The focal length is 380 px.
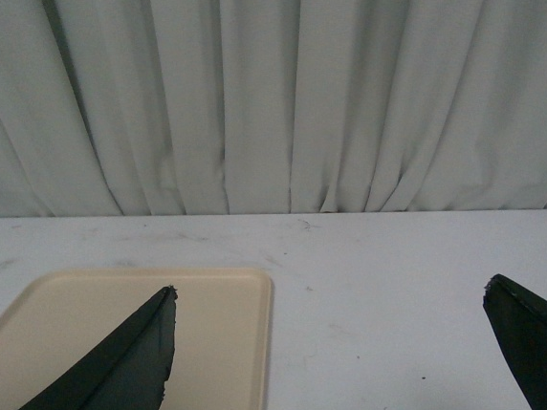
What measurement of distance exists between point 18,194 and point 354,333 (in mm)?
557

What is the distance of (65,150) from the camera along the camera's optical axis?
0.55 meters

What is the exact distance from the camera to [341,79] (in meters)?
0.47

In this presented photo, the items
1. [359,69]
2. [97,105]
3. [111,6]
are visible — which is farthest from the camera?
[97,105]

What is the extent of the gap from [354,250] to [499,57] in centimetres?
31.0

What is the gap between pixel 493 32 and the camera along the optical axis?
0.44m

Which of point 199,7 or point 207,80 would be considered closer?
point 199,7

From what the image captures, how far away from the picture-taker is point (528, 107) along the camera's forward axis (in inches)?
19.45

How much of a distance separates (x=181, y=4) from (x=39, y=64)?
20.2cm

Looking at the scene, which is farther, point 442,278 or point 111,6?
point 442,278

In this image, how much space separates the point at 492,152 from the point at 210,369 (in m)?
0.48

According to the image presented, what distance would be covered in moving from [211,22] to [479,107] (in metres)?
0.36

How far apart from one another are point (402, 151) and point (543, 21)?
22.0 centimetres

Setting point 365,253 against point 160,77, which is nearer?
point 160,77

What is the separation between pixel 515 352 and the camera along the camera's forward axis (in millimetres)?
87

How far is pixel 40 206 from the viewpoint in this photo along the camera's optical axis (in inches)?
25.02

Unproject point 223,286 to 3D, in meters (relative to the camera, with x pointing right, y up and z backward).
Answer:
(-0.063, -0.103, -0.485)

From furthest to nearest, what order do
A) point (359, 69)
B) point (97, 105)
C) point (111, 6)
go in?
point (97, 105) > point (359, 69) > point (111, 6)

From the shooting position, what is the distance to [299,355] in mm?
394

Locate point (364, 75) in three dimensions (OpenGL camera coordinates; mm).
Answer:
(118, 167, -487)

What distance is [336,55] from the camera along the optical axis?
1.477 feet

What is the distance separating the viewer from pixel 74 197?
615mm

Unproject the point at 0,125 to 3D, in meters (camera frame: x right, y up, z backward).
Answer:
(-0.381, 0.111, -0.538)
